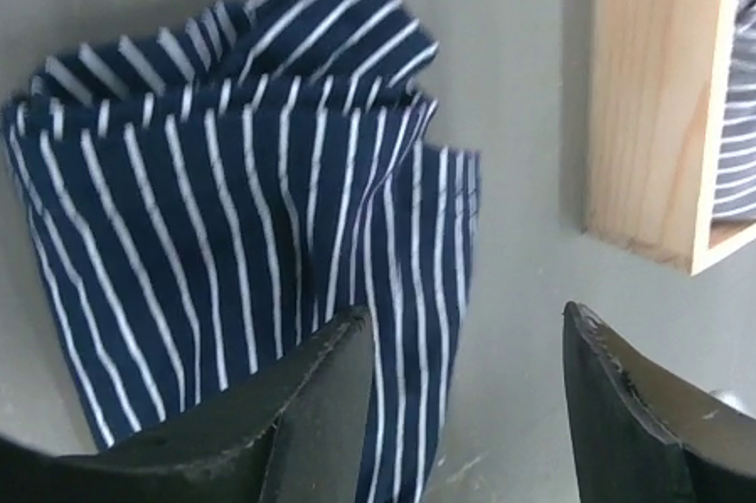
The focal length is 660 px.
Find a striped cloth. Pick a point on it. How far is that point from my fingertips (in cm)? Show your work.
Where the fingertips would meet: pixel (465, 321), depth ~ 14.9 cm
Striped cloth: pixel (229, 180), depth ~ 13.1 cm
Ahead = object depth - fingertip depth = 13.1 - 14.9 = -1.8 cm
Right of the fingertips ~ -4.7 cm
Down from the fingertips ~ -3.0 cm
Straight-line distance = sqrt(ahead**2 + right**2 + down**2) = sqrt((-1.8)**2 + (-4.7)**2 + (-3.0)**2) = 5.9 cm
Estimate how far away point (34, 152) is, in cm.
11.3
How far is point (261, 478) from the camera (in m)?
0.073
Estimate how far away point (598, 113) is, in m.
0.241
